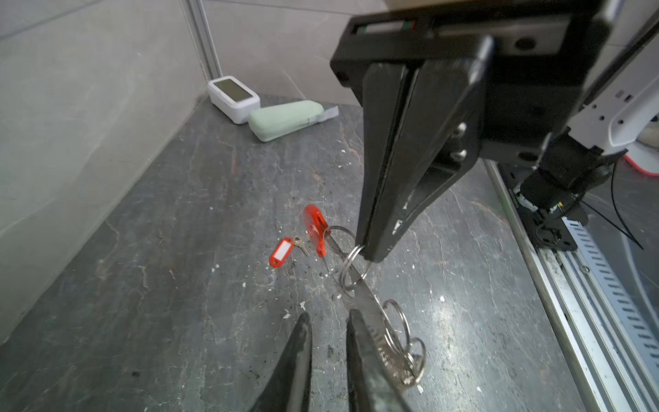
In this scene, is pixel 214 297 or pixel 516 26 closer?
pixel 516 26

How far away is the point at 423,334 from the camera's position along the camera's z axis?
308mm

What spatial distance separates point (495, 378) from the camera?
28.5 cm

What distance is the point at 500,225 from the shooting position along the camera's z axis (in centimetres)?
42.1

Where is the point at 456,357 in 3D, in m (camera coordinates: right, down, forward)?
(0.164, 0.195, 0.296)

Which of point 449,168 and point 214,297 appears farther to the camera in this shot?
point 214,297

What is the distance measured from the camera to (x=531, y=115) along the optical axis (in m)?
0.10

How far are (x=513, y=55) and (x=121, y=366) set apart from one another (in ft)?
1.42

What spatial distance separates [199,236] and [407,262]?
13.33 inches

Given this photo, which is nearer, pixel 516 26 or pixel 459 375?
pixel 516 26

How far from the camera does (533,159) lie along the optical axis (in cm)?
10.9

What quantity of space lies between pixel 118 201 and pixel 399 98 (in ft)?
1.68

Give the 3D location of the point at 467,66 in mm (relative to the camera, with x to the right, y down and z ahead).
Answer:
(47, -41, 78)

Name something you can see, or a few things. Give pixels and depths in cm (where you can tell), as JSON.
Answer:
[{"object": "keyring", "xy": [343, 276]}, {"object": "dark tabletop", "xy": [160, 303], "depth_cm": 31.3}]

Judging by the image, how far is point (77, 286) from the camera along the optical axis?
0.32 meters

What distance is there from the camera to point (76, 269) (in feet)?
1.09

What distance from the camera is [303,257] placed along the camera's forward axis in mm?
363

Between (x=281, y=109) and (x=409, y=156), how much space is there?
0.49m
